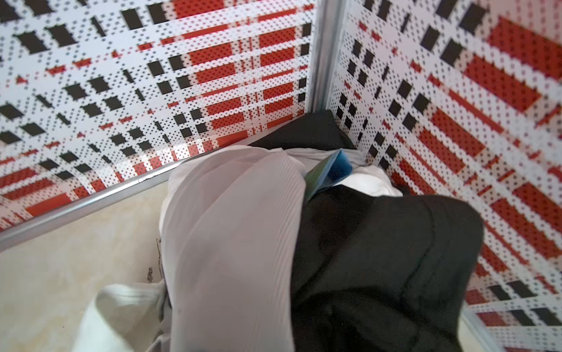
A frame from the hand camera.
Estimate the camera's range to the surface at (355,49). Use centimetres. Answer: 37.8
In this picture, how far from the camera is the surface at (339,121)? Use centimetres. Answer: 50.1
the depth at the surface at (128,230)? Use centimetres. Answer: 38.7
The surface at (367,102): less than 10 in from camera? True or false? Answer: False
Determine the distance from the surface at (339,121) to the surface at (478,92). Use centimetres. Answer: 27.2
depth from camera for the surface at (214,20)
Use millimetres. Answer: 318
